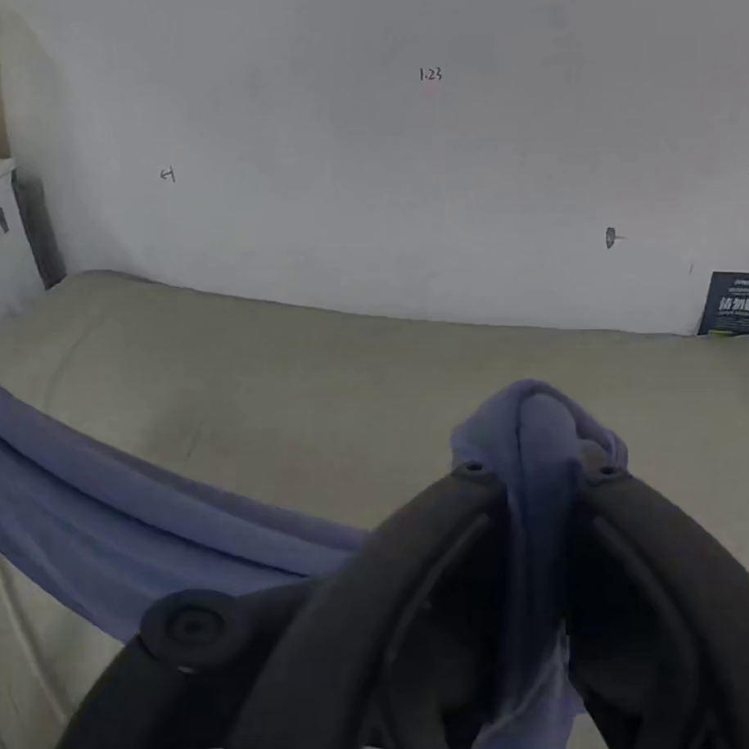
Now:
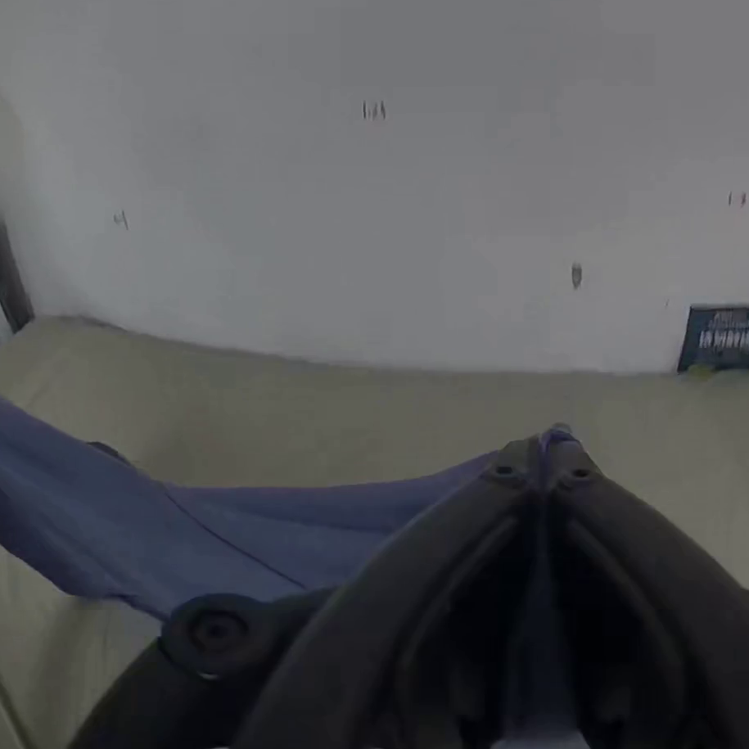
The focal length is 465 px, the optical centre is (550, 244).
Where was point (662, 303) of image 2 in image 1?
[687, 267]
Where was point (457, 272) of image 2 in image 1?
[498, 232]
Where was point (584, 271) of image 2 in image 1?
[617, 233]
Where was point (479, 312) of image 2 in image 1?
[517, 271]
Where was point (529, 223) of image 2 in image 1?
[567, 189]
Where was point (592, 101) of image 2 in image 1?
[630, 78]
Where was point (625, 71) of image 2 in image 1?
[661, 52]
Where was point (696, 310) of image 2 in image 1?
[718, 275]
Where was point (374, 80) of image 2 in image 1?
[428, 52]
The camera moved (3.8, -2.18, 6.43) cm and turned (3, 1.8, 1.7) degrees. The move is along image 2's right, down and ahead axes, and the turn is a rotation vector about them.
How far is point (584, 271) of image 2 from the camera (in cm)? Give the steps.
In image 1: (617, 233)
Lens distortion: small
With the camera's turn undone = (617, 233) rotated by (-3, -1.8, -1.7) degrees = (602, 256)
Shift in x = 602 - 584 = 18 px
Pixels from centre = 602 - 550 = 52 px
Depth = (focal length * move right - pixels from centre * move ahead) / shift = (465 * 3.8 - 52 * 6.43) / 18 = (1767 - 334.36) / 18 = 1432.64 / 18 = 79.6 cm
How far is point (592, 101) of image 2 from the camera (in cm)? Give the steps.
In image 1: (630, 78)
Lens distortion: too large to triangulate
Depth by eye ≈ 69.6 cm
